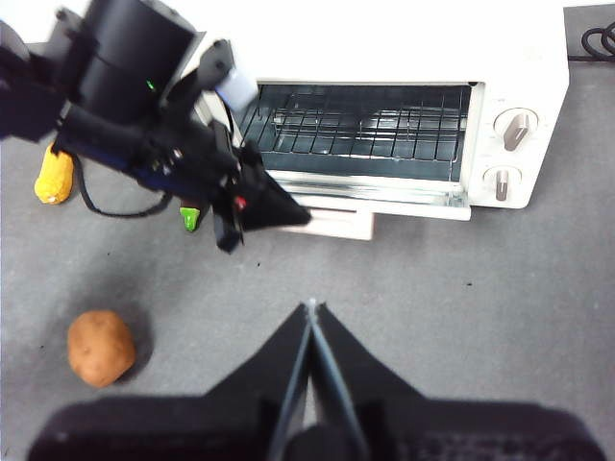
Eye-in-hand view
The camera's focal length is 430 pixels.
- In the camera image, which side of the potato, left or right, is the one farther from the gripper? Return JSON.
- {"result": "left"}
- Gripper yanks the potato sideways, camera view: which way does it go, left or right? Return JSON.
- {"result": "right"}
